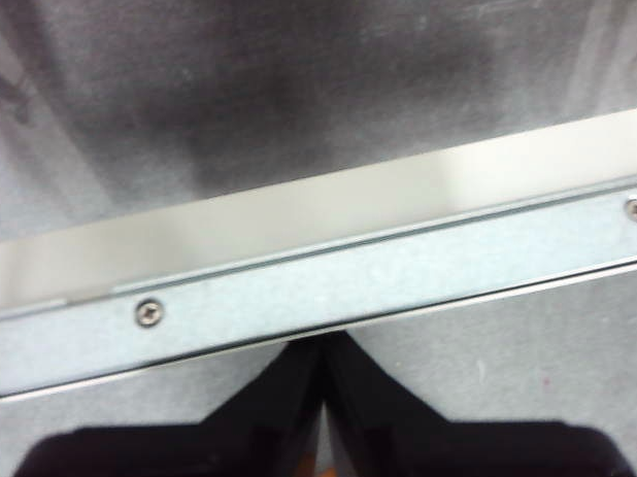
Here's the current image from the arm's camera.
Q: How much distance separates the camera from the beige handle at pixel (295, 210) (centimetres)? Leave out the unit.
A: 14.2
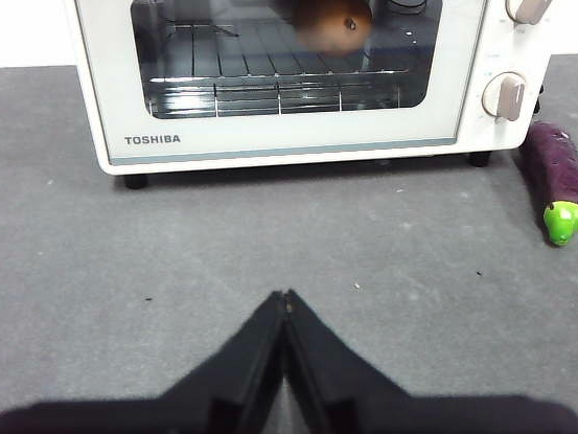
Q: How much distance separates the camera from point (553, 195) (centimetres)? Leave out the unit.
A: 36.3
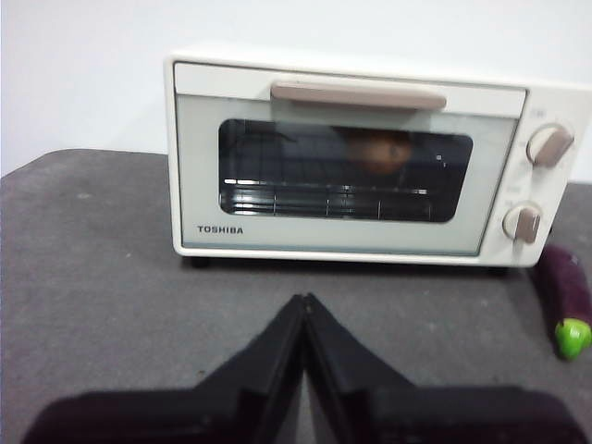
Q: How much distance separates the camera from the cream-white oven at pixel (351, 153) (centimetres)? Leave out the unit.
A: 36.6
